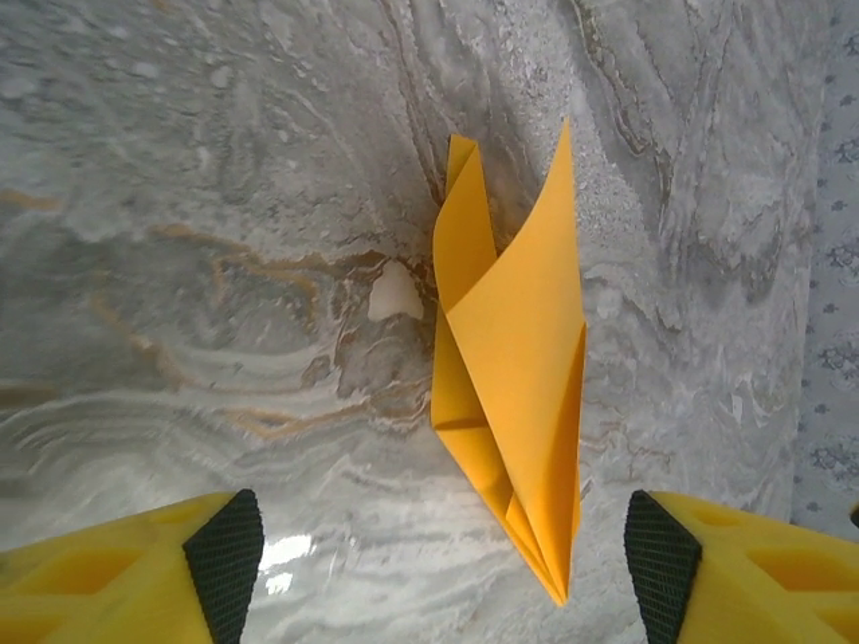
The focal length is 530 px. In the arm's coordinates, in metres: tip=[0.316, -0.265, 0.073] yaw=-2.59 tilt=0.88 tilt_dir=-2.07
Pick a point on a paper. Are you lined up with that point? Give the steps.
Paper: at (508, 372)
Going straight down, the gripper lands at: (276, 451)
Gap right in the image: about 0.057 m
Gap up in the image: about 0.018 m
Image right, in the arm's axes = (cos(yaw), sin(yaw)) = (cos(-2.59), sin(-2.59)) = (-0.852, -0.524)
Image up, in the arm's axes = (-sin(yaw), cos(yaw)) = (0.524, -0.852)
Move = gap right * image right + gap up * image up = 0.057 * (-0.852, -0.524) + 0.018 * (0.524, -0.852) = (-0.039, -0.045) m
Target = tip + move = (0.316, -0.265) + (-0.039, -0.045) = (0.277, -0.310) m
Length of the move = sqrt((-0.039)^2 + (-0.045)^2) = 0.060 m
Lined up (within 0.02 m)? 0.060 >= 0.02, so no
